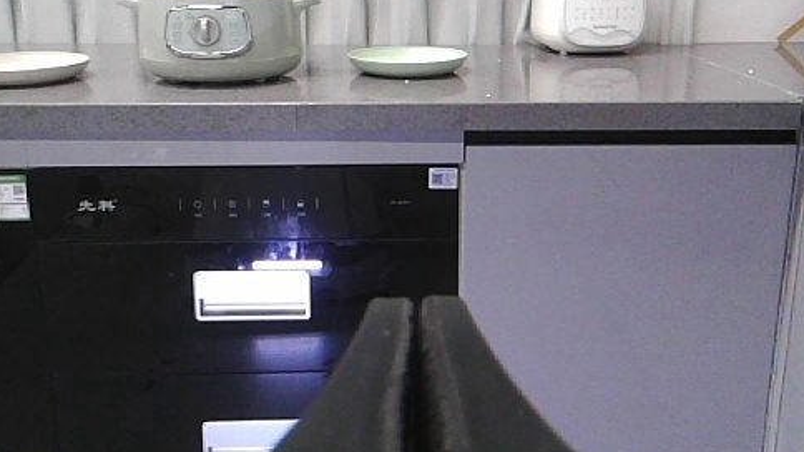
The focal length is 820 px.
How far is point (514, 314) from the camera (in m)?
1.208
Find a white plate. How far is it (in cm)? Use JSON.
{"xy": [364, 57], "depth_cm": 140.9}
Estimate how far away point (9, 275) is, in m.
1.169
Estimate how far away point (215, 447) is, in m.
1.253
